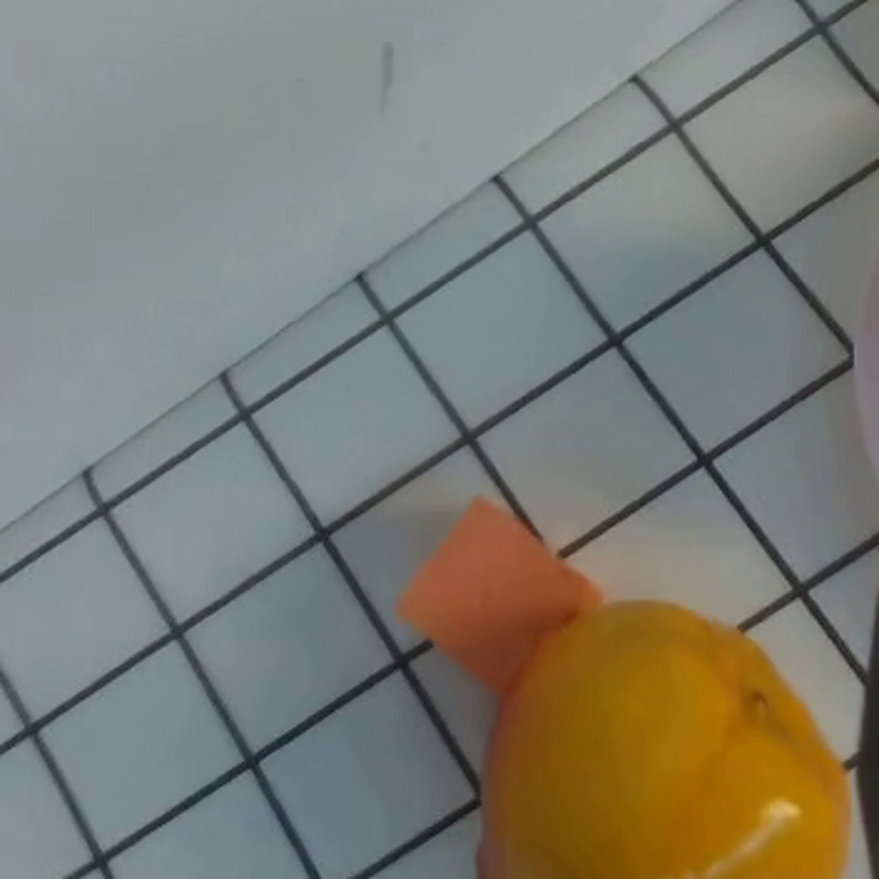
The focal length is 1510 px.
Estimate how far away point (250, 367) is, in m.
0.439
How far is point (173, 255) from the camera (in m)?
0.368
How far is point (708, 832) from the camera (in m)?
0.311
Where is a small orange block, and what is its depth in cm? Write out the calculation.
Location: (494, 588)
Opposite edges: (448, 655), (543, 543)
Span in pixels = √((543 − 448)² + (655 − 543)²) = 147 px
Real span ≈ 3.8 cm
Distance from the camera = focal length × real span / span in pixels = 1510 × 3.8 / 147 = 39.0 cm
